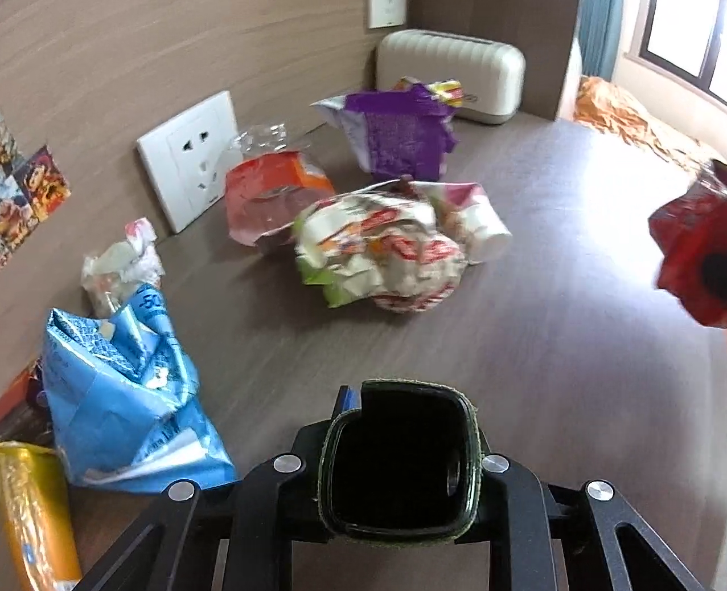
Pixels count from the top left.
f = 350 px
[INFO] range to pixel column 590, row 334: 17 centimeters
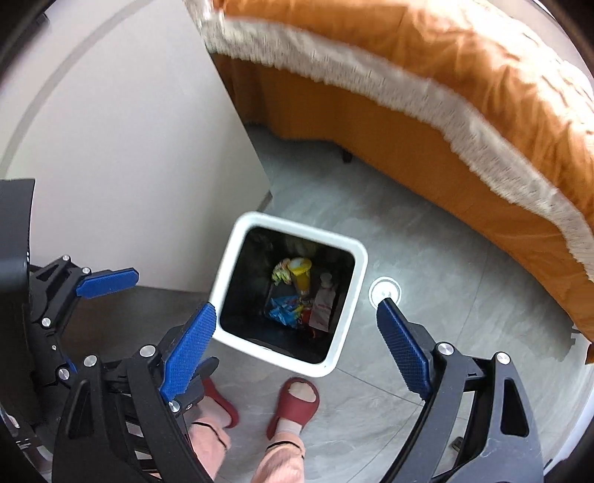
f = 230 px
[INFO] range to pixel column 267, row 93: 44 centimeters
